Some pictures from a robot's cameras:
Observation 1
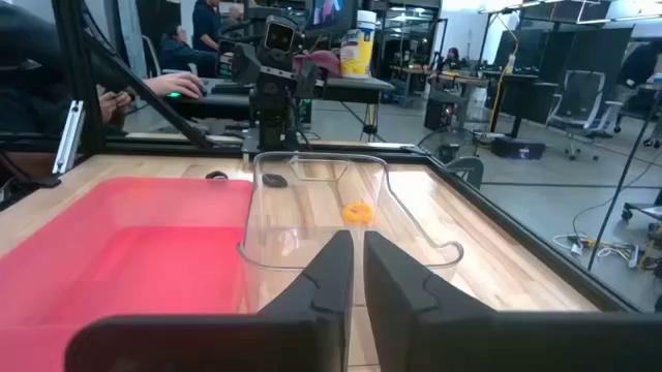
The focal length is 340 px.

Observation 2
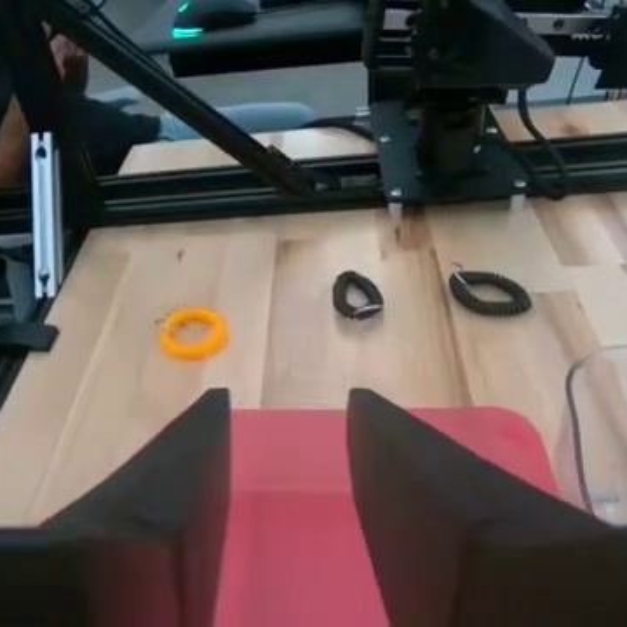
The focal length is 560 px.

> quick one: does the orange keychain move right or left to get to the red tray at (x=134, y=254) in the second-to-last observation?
Left.
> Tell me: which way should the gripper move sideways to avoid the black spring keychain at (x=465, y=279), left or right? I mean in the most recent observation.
Left.
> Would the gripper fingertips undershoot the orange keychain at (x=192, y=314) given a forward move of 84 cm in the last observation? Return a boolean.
False
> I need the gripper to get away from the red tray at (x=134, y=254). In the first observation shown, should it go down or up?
Up.
